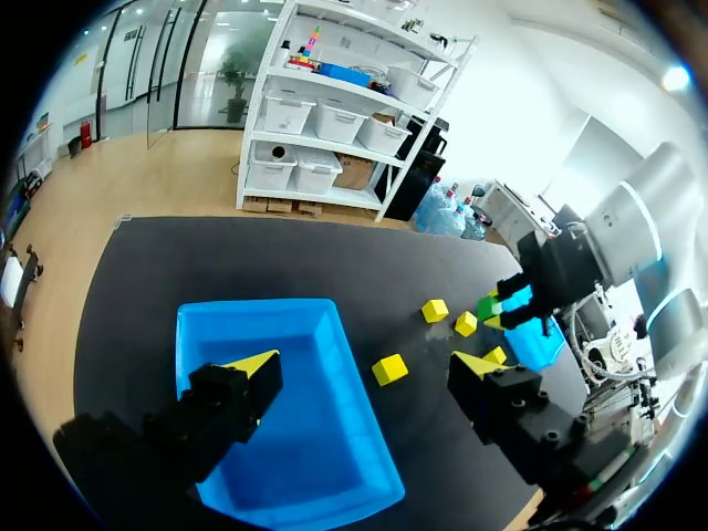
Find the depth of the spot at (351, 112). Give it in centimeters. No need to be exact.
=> The depth at the spot at (351, 112) is 117 centimetres.
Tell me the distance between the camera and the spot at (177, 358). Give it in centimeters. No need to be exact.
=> The z-distance from the camera to the spot at (177, 358) is 14 centimetres.
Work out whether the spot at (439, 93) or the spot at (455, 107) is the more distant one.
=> Of the spot at (439, 93) and the spot at (455, 107), the camera is farther from the spot at (455, 107).
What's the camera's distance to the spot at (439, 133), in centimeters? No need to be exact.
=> Measured from the camera, the spot at (439, 133) is 153 centimetres away.
